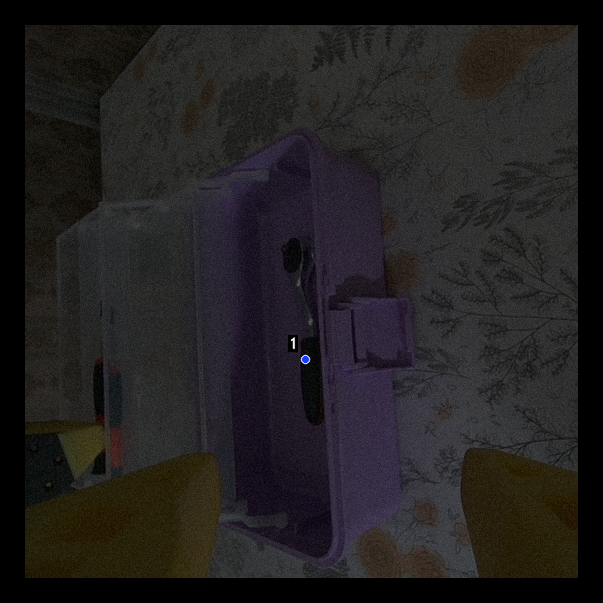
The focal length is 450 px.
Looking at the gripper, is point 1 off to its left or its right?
Left.
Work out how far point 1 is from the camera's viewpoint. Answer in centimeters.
Around 35.1 centimeters.
